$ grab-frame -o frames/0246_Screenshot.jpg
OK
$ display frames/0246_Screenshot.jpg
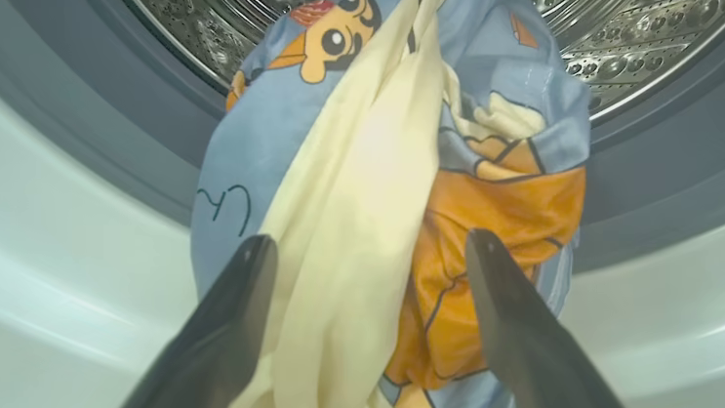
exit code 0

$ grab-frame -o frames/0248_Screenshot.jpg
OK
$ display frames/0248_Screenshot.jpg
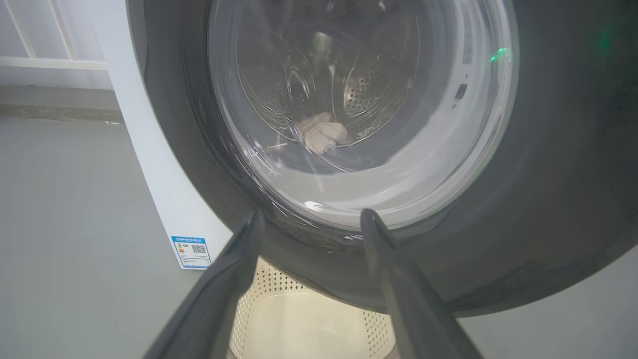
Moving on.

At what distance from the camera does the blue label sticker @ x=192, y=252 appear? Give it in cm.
50.5 cm
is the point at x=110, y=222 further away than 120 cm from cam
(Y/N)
N
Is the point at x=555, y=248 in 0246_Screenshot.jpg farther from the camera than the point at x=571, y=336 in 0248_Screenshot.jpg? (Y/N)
N
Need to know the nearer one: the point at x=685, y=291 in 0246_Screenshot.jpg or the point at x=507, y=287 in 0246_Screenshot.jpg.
The point at x=507, y=287 in 0246_Screenshot.jpg
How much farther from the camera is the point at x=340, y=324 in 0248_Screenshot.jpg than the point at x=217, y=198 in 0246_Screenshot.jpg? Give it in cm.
35.4 cm
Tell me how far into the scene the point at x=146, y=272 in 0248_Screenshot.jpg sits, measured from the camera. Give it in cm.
54.2 cm
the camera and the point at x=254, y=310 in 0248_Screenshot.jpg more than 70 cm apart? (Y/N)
N
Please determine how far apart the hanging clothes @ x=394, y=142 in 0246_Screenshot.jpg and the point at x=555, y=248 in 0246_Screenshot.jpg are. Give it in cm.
5.8 cm
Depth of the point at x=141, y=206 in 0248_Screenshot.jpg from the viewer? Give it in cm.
67.3 cm
